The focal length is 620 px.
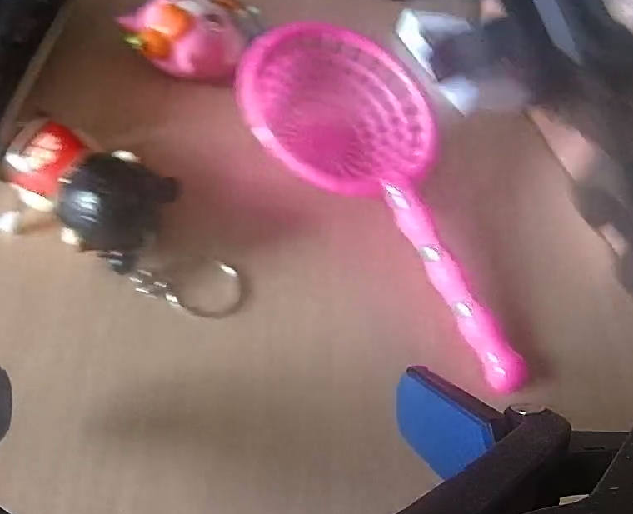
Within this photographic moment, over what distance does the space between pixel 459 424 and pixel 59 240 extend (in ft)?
0.475

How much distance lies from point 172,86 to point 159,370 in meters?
0.142

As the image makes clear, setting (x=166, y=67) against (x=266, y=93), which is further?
(x=166, y=67)

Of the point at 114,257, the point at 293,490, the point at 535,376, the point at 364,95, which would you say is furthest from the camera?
the point at 364,95

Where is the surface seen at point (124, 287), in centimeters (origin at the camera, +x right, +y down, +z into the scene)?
(-6.0, 1.0, 19.1)

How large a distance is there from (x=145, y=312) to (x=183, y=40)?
0.123m

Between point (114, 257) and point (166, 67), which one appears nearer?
point (114, 257)

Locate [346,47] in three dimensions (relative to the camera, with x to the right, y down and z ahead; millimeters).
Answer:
(14, -85, 245)

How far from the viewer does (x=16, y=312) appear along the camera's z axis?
0.566 feet

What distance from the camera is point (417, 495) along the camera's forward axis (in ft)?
0.575

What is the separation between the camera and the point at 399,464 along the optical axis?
180mm

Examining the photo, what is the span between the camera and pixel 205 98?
266mm

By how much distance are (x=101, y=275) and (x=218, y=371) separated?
0.049 m

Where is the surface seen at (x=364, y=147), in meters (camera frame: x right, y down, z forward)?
(0.019, -0.043, 0.243)

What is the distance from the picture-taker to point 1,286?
177mm

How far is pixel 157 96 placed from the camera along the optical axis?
25.8 cm

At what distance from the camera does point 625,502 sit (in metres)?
0.073

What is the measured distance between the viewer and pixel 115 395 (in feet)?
0.547

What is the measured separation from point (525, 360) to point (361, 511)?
0.295 feet

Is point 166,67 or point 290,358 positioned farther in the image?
point 166,67

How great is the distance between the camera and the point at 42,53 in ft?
0.727

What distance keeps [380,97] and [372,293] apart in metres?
0.083

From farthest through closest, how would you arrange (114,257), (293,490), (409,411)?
(114,257), (293,490), (409,411)
